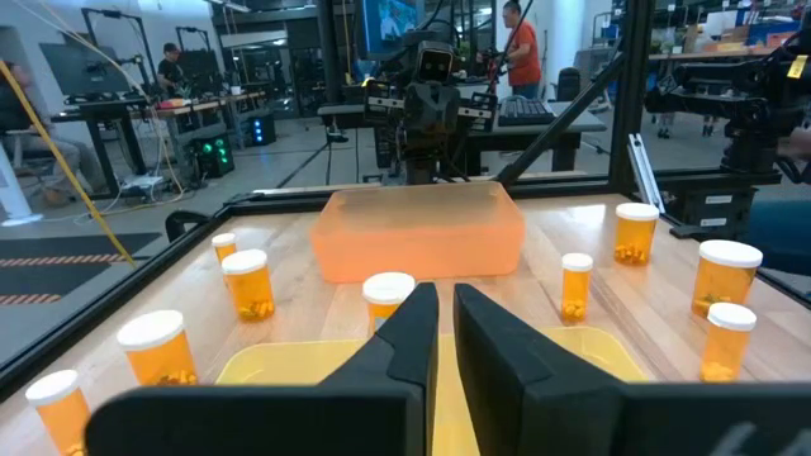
> Scanning the photo from right to left, which object comes up first: the small bottle near 733,321 or the round cap near 389,286? Return JSON.
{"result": "the small bottle"}
> To swap the small bottle near 733,321 and the round cap near 389,286, which way should someone at the camera slide the round cap near 389,286, left or right? Return JSON.
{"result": "right"}
> To slide the white cap near 153,328 away from the centre of the photo, which side of it should you push on, left or right? Return JSON.
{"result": "right"}
> If the robot shifts sideways to the camera's right, does it go away from or toward the white cap near 153,328? Return JSON.
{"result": "away from"}
